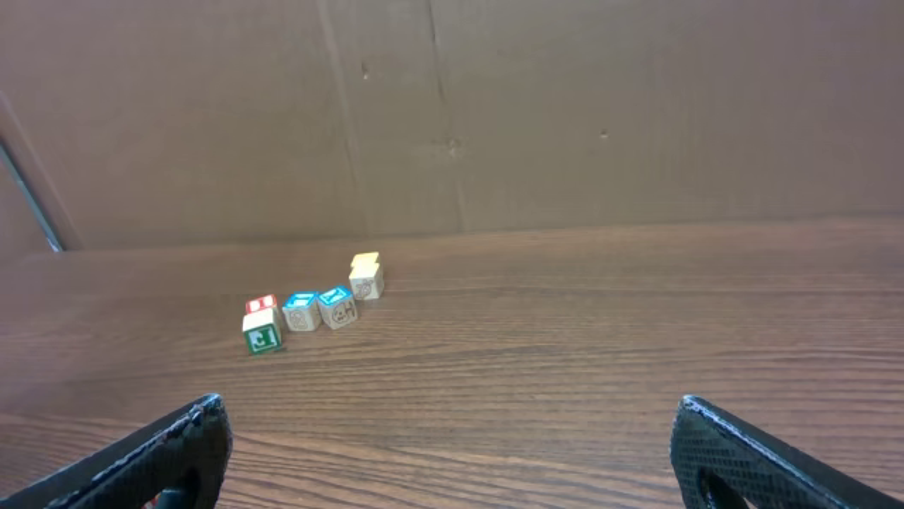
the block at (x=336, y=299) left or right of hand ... left
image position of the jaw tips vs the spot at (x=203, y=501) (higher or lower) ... higher
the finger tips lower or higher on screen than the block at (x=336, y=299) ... lower
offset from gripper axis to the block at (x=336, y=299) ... 4.6 inches left / 6.6 inches down
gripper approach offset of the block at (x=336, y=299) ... 13.2 inches
